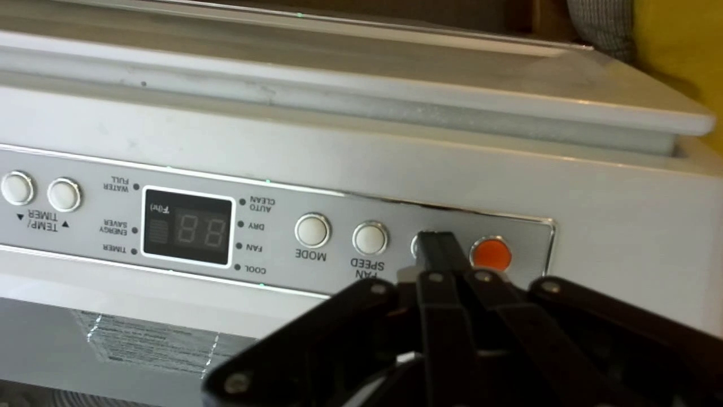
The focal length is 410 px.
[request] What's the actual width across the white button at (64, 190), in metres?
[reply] Looks like 0.016m.
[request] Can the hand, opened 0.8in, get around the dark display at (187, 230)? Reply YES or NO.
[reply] NO.
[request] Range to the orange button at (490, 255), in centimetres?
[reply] 17.8cm.
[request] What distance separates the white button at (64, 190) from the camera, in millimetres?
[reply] Roughly 188mm.
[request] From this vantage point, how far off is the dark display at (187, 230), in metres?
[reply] It's about 0.187m away.
